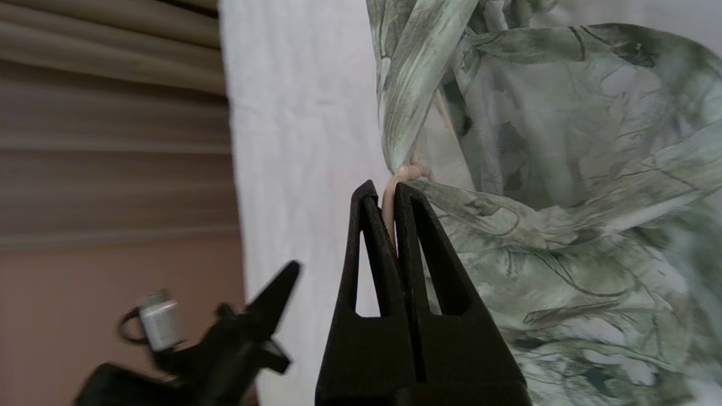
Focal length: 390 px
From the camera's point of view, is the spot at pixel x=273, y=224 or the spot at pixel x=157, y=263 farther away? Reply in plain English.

I'd go with the spot at pixel x=157, y=263.

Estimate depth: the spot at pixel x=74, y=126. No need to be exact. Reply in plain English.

1.2 m from the camera.

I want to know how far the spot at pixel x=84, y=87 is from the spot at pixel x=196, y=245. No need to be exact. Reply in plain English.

Best guess: 0.6 m.

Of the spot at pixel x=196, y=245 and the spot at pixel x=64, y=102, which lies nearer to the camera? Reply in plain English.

The spot at pixel x=64, y=102.

